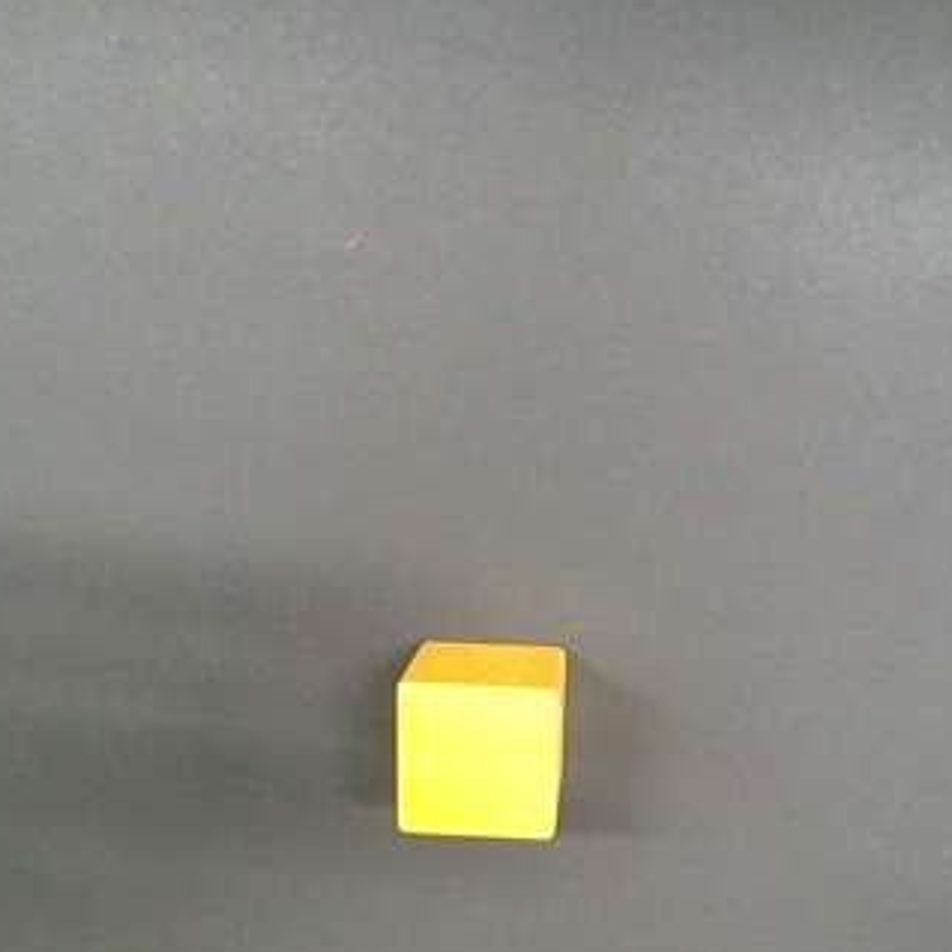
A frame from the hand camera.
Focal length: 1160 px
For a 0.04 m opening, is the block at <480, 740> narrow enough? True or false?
false

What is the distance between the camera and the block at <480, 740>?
Approximately 358 mm.

